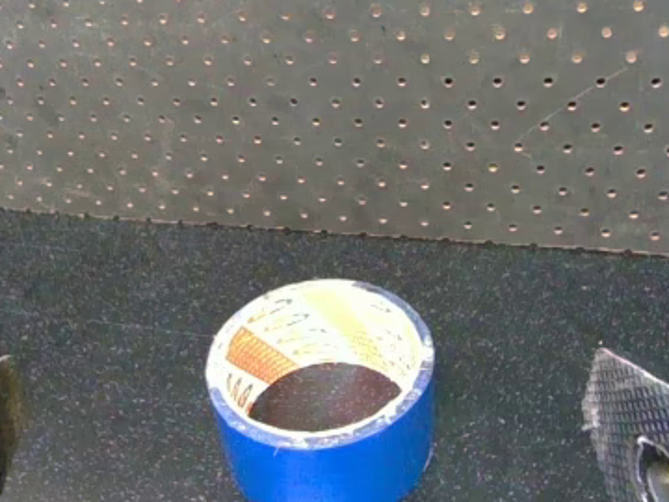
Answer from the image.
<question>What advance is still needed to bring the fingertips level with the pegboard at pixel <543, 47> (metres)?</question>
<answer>0.250</answer>
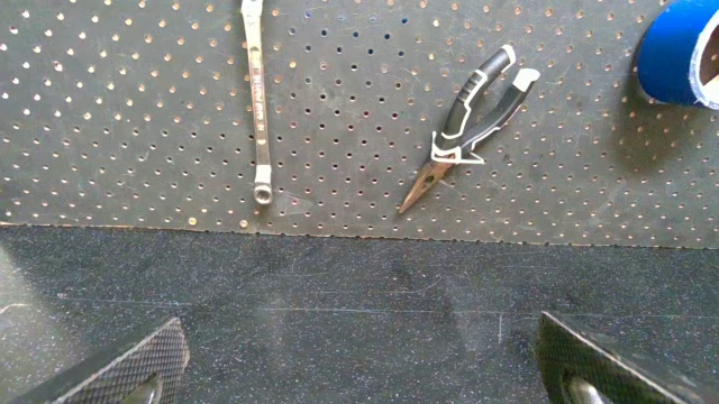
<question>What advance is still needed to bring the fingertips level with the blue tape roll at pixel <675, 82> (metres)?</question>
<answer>0.234</answer>
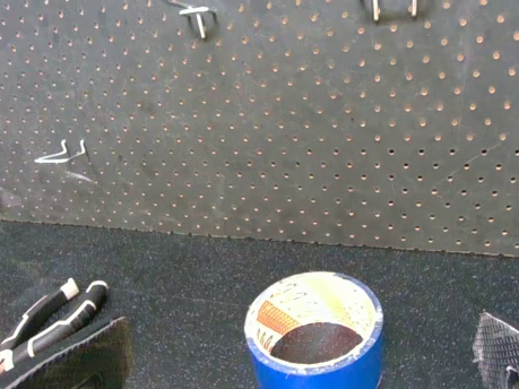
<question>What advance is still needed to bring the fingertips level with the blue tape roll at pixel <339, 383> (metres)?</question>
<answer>0.057</answer>
